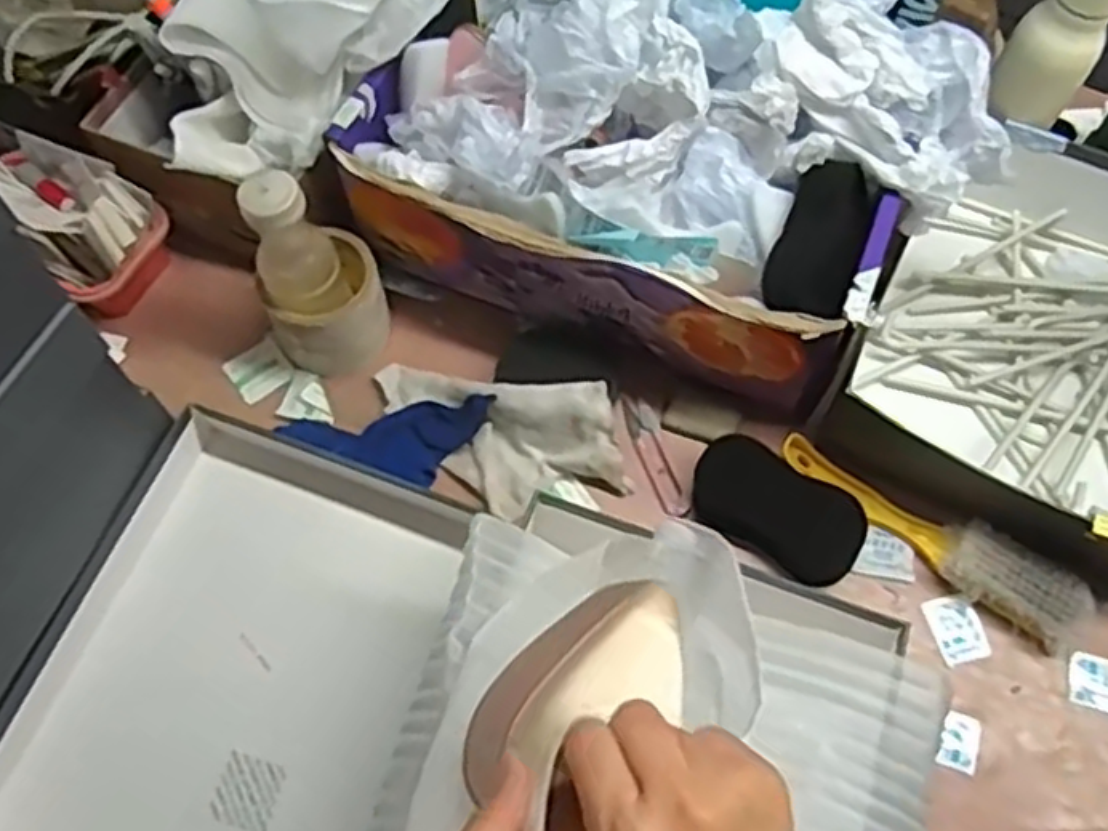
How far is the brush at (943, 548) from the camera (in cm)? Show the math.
Edge pixels: (788, 435), (1082, 628)
Physical size across the line of sight: about 25.1 cm
Size in the image = sqrt((1082 - 788)^2 + (628 - 435)^2) = 352 px
Focal length: about 960 px
Distance = focal length * physical size / size in the image = 960 * 25.1 / 352 = 68.5 cm
